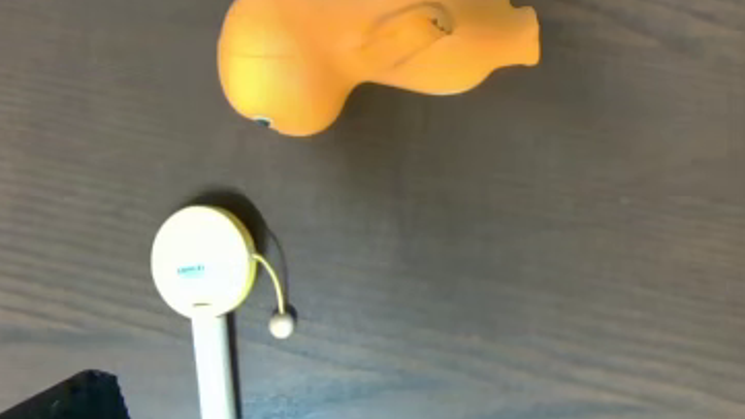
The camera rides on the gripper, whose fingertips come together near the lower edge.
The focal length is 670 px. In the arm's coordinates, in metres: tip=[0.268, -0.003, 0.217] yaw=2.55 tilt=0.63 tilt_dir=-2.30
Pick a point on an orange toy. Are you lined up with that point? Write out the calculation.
Orange toy: pixel (419, 27)
Where the gripper would land if lowered straight down: (381, 322)
Offset right in the picture ≈ 0.011 m
Offset up in the picture ≈ 0.117 m
Picture right, in the arm's axes = (cos(yaw), sin(yaw)) = (cos(2.55), sin(2.55)) = (-0.830, 0.558)
Picture up, in the arm's axes = (-sin(yaw), cos(yaw)) = (-0.558, -0.830)
Move = offset right × picture right + offset up × picture up = 0.011 × (-0.830, 0.558) + 0.117 × (-0.558, -0.830) = (-0.074, -0.091) m
New position = tip + move = (0.268, -0.003) + (-0.074, -0.091) = (0.194, -0.094) m
Distance to move = √((-0.074)² + (-0.091)²) = 0.117 m
Lined up (within 0.02 m)? 0.117 ≥ 0.02, so no
